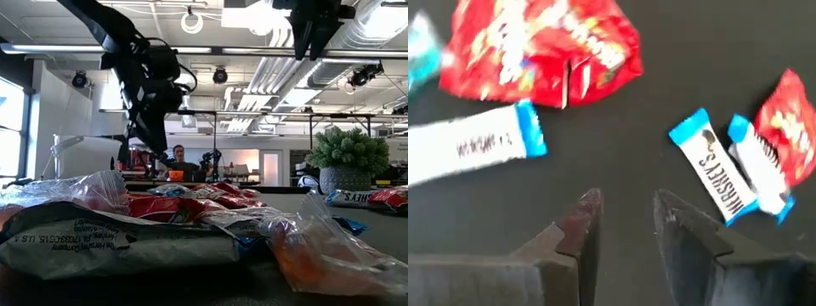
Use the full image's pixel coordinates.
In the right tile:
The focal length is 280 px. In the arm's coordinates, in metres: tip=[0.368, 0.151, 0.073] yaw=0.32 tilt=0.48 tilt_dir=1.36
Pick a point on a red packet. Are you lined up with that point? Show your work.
Red packet: at (544, 43)
Where the gripper would land: (590, 189)
Offset right in the image ~ -0.032 m
Offset up in the image ~ 0.090 m
Image right, in the arm's axes = (cos(yaw), sin(yaw)) = (cos(0.32), sin(0.32)) = (0.949, 0.315)
Image up, in the arm's axes = (-sin(yaw), cos(yaw)) = (-0.315, 0.949)
Move = offset right * image right + offset up * image up = -0.032 * (0.949, 0.315) + 0.090 * (-0.315, 0.949) = (-0.059, 0.075) m
Goal = tip + move = (0.368, 0.151) + (-0.059, 0.075) = (0.309, 0.226) m
Length of the move = sqrt((-0.059)**2 + 0.075**2) = 0.095 m
Lined up (within 0.02 m)? 0.095 >= 0.02, so no
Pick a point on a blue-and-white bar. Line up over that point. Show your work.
Blue-and-white bar: at (451, 149)
Where the gripper would land: (590, 189)
Offset right in the image ~ -0.084 m
Offset up in the image ~ 0.025 m
Image right, in the arm's axes = (cos(yaw), sin(yaw)) = (cos(0.32), sin(0.32)) = (0.949, 0.315)
Image up, in the arm's axes = (-sin(yaw), cos(yaw)) = (-0.315, 0.949)
Move = offset right * image right + offset up * image up = -0.084 * (0.949, 0.315) + 0.025 * (-0.315, 0.949) = (-0.088, -0.003) m
Goal = tip + move = (0.368, 0.151) + (-0.088, -0.003) = (0.280, 0.148) m
Length of the move = sqrt((-0.088)**2 + (-0.003)**2) = 0.088 m
Lined up to begin with (within 0.02 m)? 0.088 >= 0.02, so no
